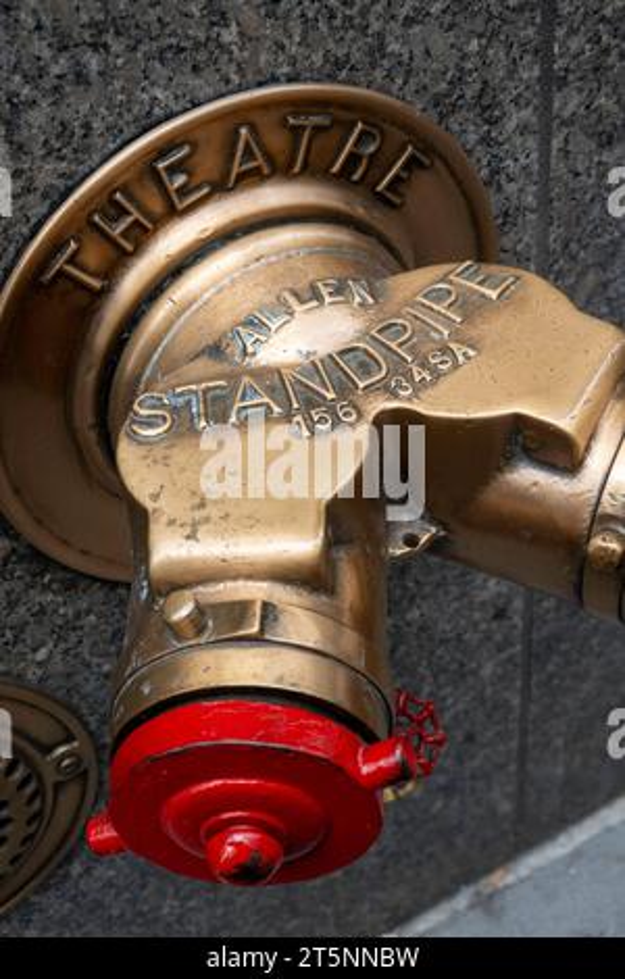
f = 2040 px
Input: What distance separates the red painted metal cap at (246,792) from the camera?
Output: 71.9 centimeters
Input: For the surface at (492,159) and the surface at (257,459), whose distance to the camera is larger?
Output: The surface at (492,159)
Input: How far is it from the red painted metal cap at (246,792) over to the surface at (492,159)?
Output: 36.8 centimeters
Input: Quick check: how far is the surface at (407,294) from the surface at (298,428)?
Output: 9.0 centimeters
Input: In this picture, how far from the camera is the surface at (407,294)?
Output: 82.7 centimeters
